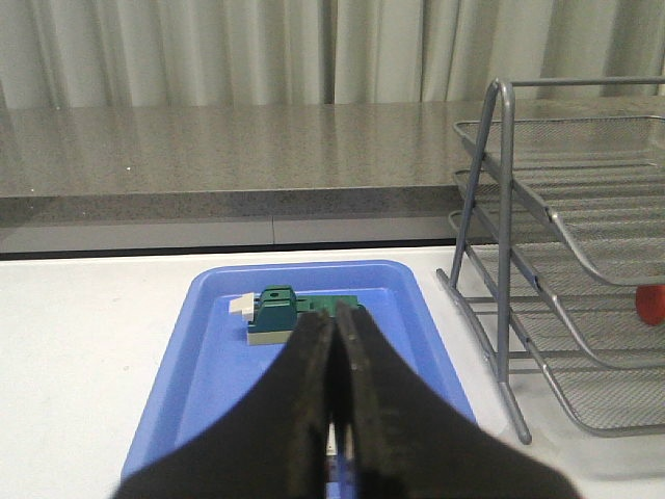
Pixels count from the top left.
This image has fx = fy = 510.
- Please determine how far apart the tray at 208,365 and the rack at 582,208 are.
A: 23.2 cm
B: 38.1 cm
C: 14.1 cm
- B
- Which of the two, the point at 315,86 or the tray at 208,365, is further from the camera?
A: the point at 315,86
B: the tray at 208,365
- A
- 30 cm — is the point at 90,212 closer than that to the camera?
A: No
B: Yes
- A
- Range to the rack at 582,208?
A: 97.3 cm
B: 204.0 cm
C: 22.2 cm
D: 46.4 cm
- D
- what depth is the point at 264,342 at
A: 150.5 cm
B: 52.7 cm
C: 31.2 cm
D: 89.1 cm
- B
